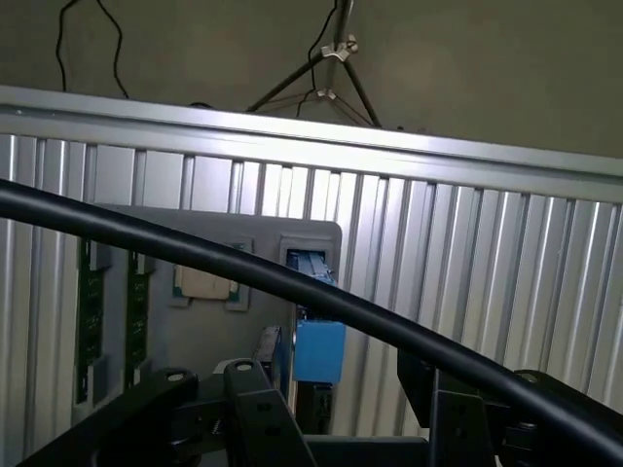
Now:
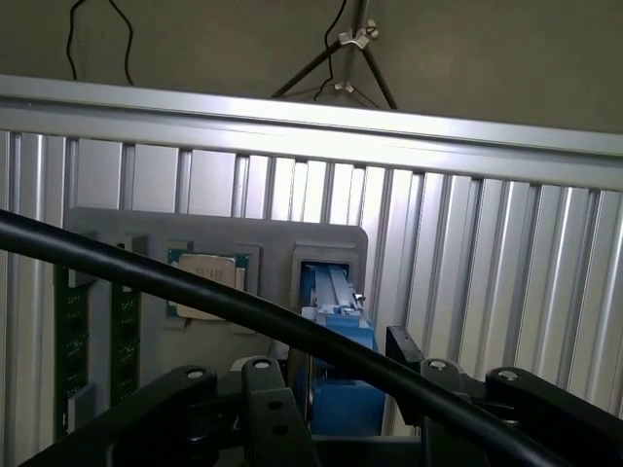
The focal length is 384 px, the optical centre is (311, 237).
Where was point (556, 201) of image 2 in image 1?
[496, 203]
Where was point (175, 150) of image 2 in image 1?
[180, 156]
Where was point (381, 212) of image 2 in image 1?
[353, 210]
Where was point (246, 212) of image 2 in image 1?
[241, 209]
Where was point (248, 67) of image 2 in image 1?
[235, 73]
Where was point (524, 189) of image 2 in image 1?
[470, 192]
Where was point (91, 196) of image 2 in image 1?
[106, 193]
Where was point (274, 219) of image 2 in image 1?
[263, 215]
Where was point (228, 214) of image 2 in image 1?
[225, 210]
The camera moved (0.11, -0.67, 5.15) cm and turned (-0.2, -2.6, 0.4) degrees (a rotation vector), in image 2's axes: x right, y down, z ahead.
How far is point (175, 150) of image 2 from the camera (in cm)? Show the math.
Match in image 1: (180, 156)
Lens distortion: small
Corrected for the turn = (180, 156) rotated by (0.2, 2.6, -0.4) degrees = (199, 157)
Shift in x = 199 - 175 = 24 px
Pixels from centre = 199 - 311 = -112 px
Depth = (focal length * move right - pixels from centre * move ahead) / shift = (384 * 0.11 - (-112) * 5.15) / 24 = (42.24 - (-576.8)) / 24 = 619.04 / 24 = 25.8 cm
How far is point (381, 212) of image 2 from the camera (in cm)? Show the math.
Match in image 1: (353, 210)
Lens distortion: small
Corrected for the turn = (353, 210) rotated by (0.2, 2.6, -0.4) degrees = (371, 208)
Shift in x = 371 - 381 = -10 px
Pixels from centre = 371 - 311 = 60 px
Depth = (focal length * move right - pixels from centre * move ahead) / shift = (384 * 0.11 - 60 * 5.15) / (-10) = (42.24 - 309) / (-10) = -266.76 / (-10) = 26.7 cm
